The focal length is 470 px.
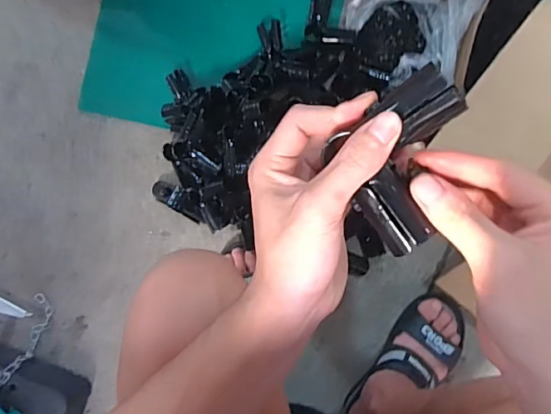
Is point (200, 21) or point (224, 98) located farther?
point (200, 21)

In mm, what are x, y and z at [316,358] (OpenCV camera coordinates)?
(68, 253, 782)

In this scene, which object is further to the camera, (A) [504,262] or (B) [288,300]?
(B) [288,300]

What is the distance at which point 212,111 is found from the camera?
0.707 meters

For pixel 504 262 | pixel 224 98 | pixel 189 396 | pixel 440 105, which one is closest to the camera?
pixel 504 262

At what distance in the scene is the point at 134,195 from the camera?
80.2cm

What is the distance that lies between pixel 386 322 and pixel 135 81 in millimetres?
588

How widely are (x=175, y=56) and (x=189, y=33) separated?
0.047 meters

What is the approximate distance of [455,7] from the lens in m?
0.718

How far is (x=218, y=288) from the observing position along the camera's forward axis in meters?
0.368

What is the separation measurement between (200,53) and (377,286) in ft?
1.628

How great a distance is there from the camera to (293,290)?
0.274 metres

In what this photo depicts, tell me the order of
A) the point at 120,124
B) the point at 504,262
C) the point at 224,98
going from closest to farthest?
the point at 504,262
the point at 224,98
the point at 120,124

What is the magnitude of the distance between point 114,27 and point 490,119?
622mm

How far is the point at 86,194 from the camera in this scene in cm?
80.9

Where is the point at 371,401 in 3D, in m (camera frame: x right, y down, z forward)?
(0.137, 0.277, 0.670)

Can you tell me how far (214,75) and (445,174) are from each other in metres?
0.620

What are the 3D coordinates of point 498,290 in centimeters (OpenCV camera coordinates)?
(11.4, 4.3, 24.3)

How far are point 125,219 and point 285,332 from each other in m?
0.582

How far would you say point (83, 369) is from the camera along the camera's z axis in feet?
2.621

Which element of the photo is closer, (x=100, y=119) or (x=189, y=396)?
(x=189, y=396)

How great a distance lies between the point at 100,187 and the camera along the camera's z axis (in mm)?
808

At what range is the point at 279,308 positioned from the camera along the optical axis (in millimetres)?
278
